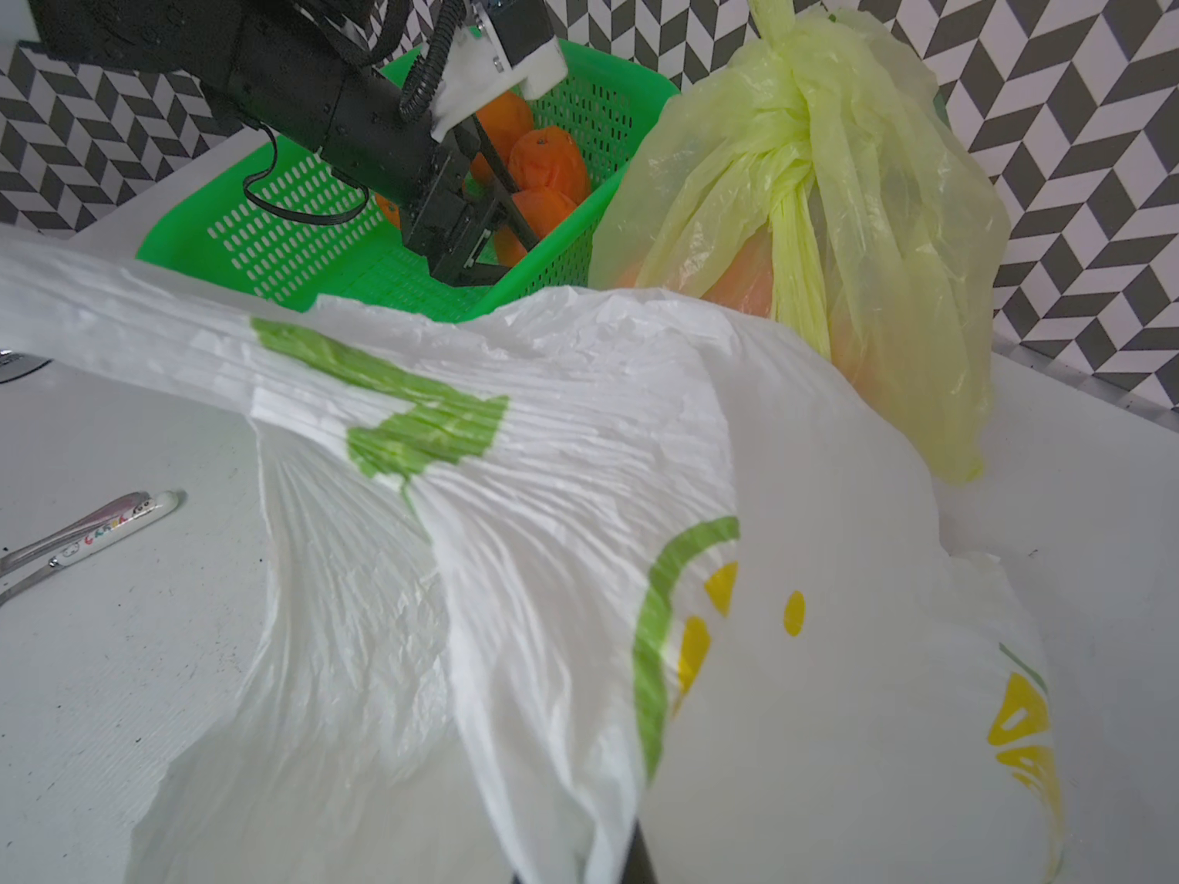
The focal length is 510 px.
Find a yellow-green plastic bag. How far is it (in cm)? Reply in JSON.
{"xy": [803, 162], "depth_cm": 24.3}
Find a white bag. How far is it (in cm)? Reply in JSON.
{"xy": [582, 432], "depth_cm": 11.1}
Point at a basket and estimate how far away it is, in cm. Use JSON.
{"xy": [217, 239], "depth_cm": 40.2}
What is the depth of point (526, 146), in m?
0.45
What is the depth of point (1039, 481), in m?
0.35
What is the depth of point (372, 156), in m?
0.31
